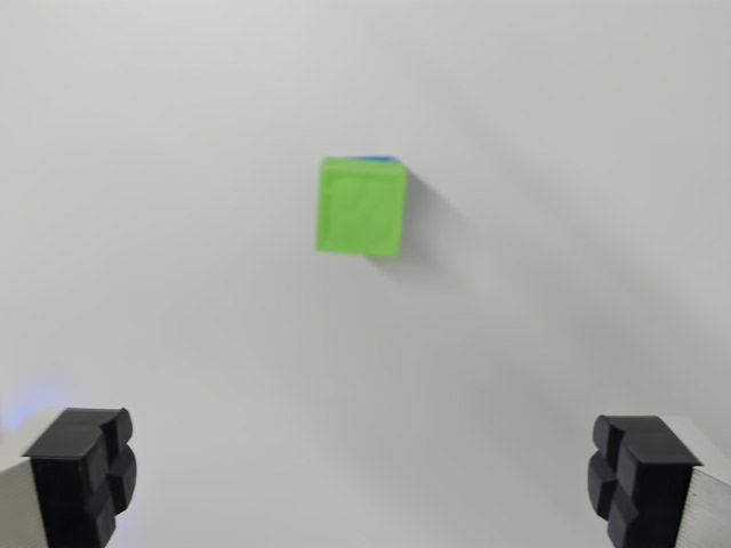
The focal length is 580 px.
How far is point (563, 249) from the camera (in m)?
0.47
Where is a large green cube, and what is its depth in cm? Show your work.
Location: (361, 191)
Edge pixels: (318, 203), (403, 209)
Size in pixels = sqrt((403 - 318)^2 + (209 - 203)^2) = 85 px
True size: about 5.2 cm
Distance = focal length * true size / size in pixels = 580 * 5.2 / 85 = 35.5 cm
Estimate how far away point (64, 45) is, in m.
0.43
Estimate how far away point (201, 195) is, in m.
0.46
